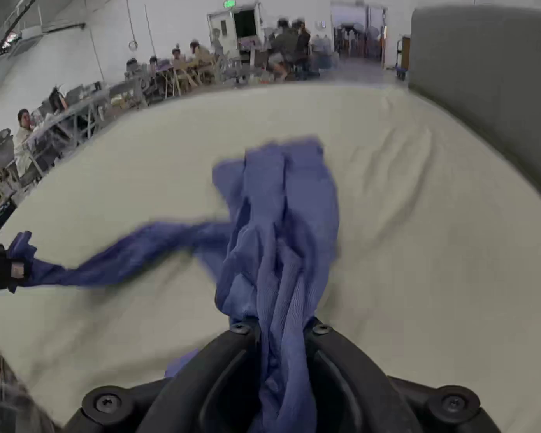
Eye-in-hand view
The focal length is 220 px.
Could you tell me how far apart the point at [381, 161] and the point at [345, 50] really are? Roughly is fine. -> 740 centimeters
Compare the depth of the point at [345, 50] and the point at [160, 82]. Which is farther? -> the point at [345, 50]
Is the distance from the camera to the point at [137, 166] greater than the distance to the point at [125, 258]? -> yes
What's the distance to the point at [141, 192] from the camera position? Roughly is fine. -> 43 centimeters
